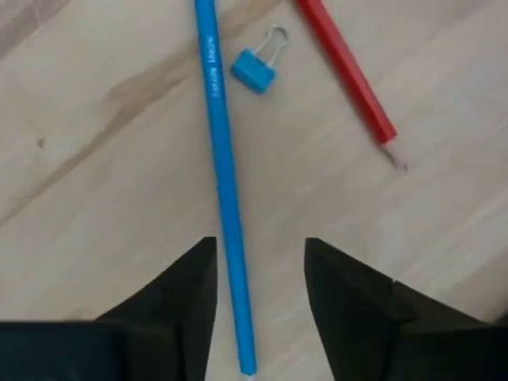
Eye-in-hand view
Operator: Poking the red pencil at <348, 78> so it drifts toward the blue pencil at <222, 180>: left or right side, as the camera sees it?
Robot: Right.
Operator: Trimming the image upward from its lower edge, which of the red pencil at <348, 78> or the blue pencil at <222, 180> is the first to be trimmed off?
Robot: The blue pencil.
Operator: Would shifting the red pencil at <348, 78> to the right, in the camera's view, reduce its clearance from the small blue binder clip at <255, 66>?
Robot: No.
Operator: Taking image rows numbered from the top, is the row of the blue pencil at <222, 180> minus the row of the small blue binder clip at <255, 66> positive or negative?
Robot: Positive.
